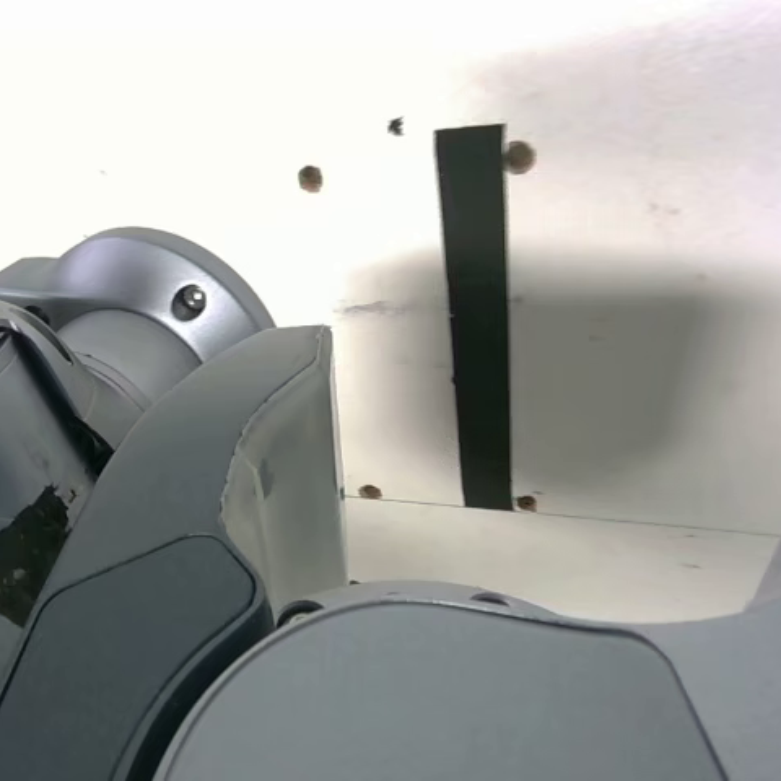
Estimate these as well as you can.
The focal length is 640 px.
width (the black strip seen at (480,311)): 19 millimetres.
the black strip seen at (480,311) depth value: 213 millimetres.
